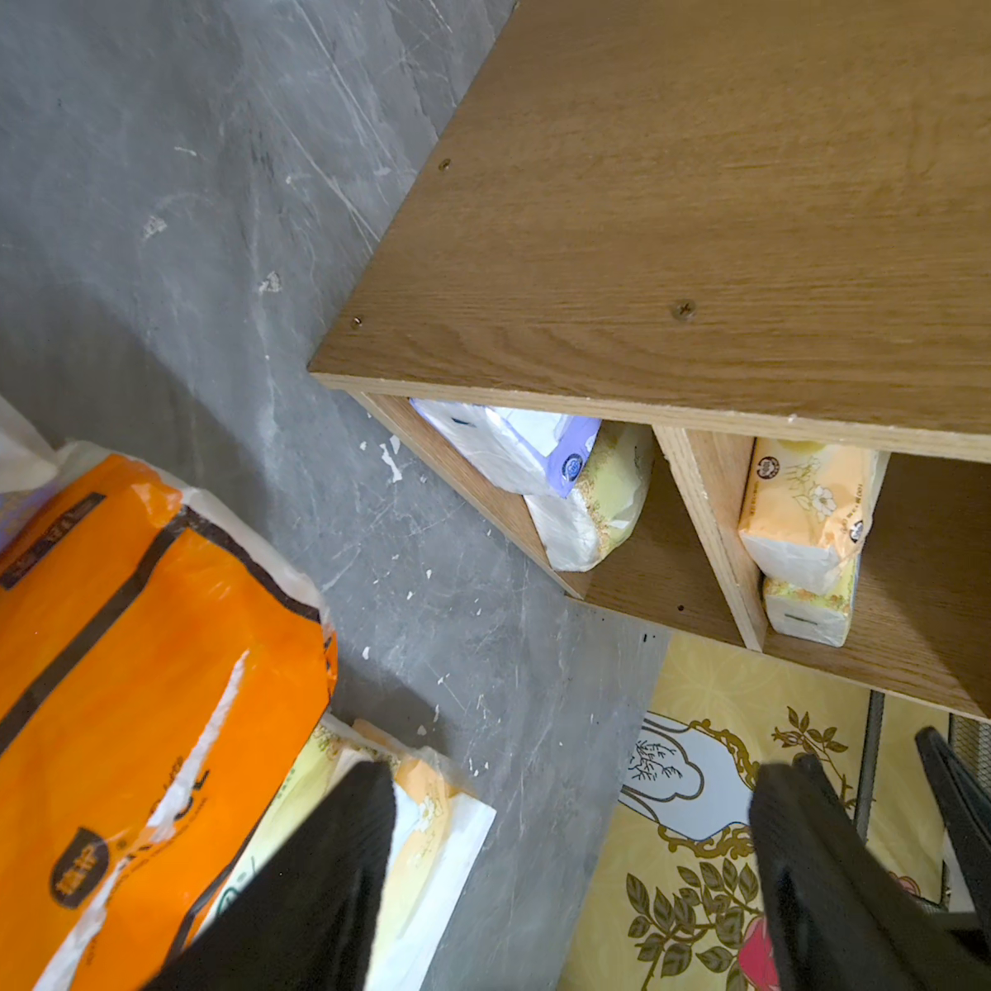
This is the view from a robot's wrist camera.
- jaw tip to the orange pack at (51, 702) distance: 116 mm.
